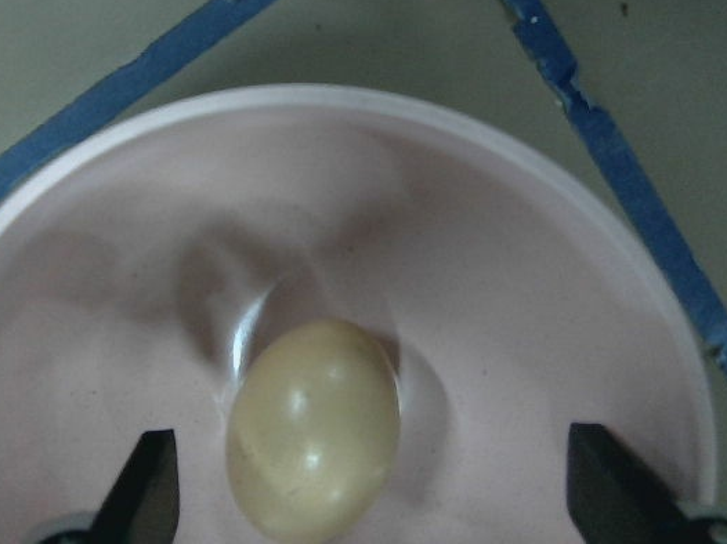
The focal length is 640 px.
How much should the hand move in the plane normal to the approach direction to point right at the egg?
left 0.013 metres and up 0.013 metres
